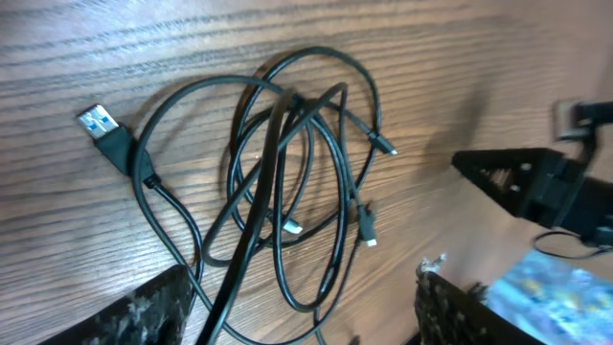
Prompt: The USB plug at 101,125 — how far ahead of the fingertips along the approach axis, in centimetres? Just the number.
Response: 7.2

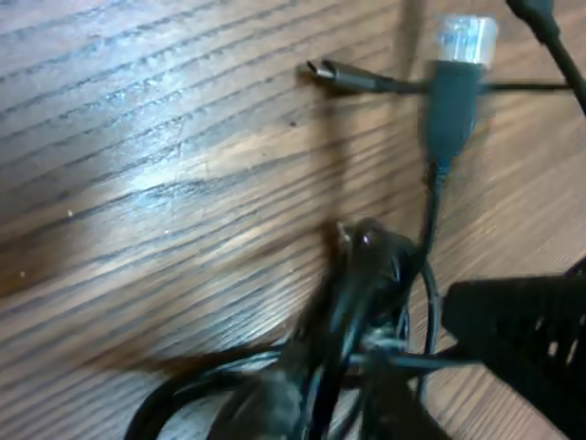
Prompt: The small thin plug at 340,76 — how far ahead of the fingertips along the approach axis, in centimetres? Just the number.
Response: 9.1

